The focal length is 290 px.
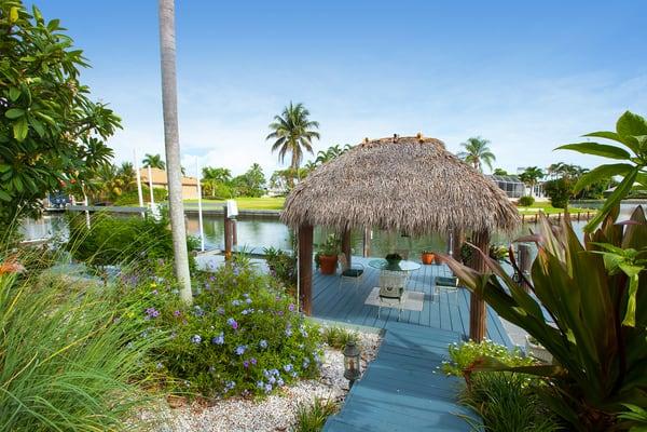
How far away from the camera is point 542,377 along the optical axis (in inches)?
84.4

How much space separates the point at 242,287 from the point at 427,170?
3.49 m

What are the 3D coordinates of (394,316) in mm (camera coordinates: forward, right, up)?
(5078, 1217, -1737)

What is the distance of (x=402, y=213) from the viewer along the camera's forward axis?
4.58m

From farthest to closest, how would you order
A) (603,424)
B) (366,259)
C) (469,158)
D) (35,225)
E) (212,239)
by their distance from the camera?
(469,158) → (212,239) → (366,259) → (35,225) → (603,424)

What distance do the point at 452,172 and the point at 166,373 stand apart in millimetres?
4676

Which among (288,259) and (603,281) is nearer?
(603,281)

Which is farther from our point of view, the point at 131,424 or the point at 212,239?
the point at 212,239

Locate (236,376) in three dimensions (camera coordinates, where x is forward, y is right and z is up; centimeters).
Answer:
(292, -86, -159)

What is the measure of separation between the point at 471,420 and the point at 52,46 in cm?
459

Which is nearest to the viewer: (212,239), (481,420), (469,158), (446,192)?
(481,420)

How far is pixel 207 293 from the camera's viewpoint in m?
3.42

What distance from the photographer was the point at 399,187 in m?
4.82

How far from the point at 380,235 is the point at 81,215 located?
13.9 meters

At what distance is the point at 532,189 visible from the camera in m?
46.7

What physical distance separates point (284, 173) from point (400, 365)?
4885cm

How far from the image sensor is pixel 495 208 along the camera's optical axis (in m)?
4.31

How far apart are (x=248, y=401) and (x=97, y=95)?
12.1 feet

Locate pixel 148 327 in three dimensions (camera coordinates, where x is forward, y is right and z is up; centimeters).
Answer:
(254, -151, -96)

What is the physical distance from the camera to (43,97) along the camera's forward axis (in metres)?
2.83

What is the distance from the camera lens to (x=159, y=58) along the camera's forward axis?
10.0 feet

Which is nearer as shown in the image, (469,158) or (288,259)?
(288,259)

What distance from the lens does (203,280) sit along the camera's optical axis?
3725mm
